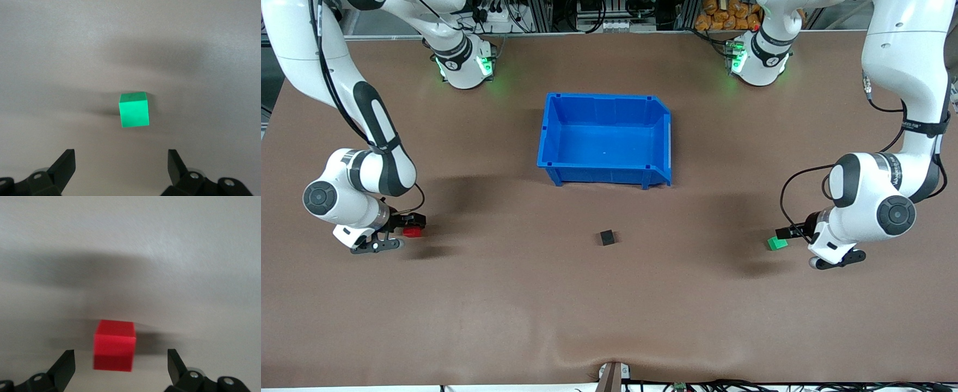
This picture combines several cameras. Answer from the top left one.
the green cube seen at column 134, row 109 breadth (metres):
0.034
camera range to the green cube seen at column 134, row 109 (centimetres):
19.0
